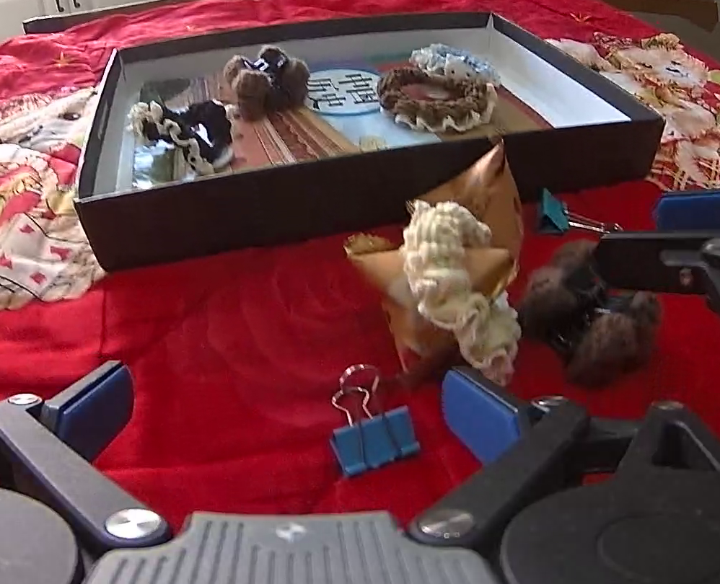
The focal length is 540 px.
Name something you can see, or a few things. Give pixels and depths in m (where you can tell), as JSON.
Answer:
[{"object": "black shallow box", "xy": [356, 214], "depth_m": 0.248}, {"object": "tan packet", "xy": [478, 198]}, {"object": "blue binder clip", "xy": [375, 432], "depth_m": 0.169}, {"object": "cream scrunchie", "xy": [450, 280], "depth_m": 0.170}, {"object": "teal binder clip", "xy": [550, 214], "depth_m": 0.254}, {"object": "furry brown hair clip", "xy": [588, 313], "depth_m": 0.192}]

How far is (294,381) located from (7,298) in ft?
0.469

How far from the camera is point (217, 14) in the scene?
509 millimetres

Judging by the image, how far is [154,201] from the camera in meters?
0.211

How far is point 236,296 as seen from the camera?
221mm

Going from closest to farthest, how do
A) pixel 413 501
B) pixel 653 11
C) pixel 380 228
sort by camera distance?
pixel 413 501 → pixel 380 228 → pixel 653 11

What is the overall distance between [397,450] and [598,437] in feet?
0.287

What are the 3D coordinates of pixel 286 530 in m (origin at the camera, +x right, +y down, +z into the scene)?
(-0.008, 0.030, 0.062)

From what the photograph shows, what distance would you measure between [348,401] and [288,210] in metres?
0.094

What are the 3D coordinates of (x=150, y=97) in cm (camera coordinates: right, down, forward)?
(-15.1, -14.0, 35.0)

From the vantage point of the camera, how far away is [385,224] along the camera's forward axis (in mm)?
258

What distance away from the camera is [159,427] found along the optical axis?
17.4cm

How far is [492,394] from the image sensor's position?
118mm

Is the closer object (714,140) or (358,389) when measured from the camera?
(358,389)

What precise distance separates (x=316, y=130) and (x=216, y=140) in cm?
6.5

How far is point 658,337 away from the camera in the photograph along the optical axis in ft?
0.676

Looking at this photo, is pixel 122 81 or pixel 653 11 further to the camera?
pixel 653 11

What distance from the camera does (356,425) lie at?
16.9 cm
